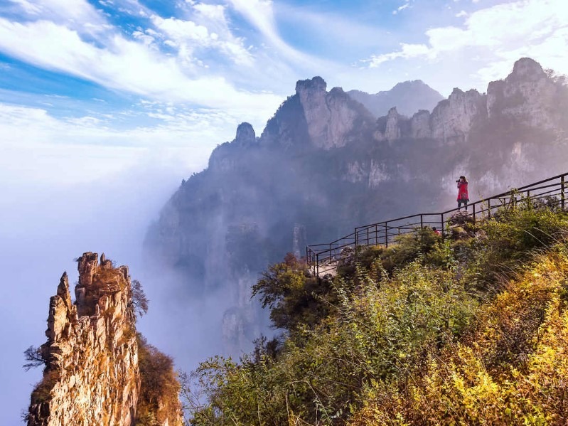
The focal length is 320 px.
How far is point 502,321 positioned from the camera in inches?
133

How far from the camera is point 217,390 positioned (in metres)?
5.37

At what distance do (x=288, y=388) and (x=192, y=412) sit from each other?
1688 mm

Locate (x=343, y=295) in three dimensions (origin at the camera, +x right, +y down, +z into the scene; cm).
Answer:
(99, 136, 526)

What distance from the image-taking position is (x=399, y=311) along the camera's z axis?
4.51 metres

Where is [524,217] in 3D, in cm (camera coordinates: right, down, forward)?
(476, 9, 632)

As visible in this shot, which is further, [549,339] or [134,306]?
[134,306]

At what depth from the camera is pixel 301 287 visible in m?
13.4

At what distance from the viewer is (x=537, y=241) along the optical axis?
19.9 ft

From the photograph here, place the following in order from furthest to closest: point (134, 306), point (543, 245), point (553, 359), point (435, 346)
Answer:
point (134, 306) > point (543, 245) > point (435, 346) > point (553, 359)

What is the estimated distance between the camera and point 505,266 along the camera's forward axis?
18.4ft

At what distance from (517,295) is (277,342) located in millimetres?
11518

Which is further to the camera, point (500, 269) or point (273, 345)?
point (273, 345)

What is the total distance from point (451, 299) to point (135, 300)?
85.2 ft

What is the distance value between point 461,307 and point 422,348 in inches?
35.2

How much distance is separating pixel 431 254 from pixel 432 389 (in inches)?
291

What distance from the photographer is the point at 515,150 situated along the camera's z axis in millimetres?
78587

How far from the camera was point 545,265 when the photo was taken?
4179 millimetres

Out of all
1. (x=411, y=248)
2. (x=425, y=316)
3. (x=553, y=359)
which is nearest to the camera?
(x=553, y=359)

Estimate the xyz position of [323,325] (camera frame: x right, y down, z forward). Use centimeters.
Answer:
(86, 242, 685)

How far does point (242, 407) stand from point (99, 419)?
44.7ft

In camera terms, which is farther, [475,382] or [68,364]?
[68,364]

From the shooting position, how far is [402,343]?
11.9 ft
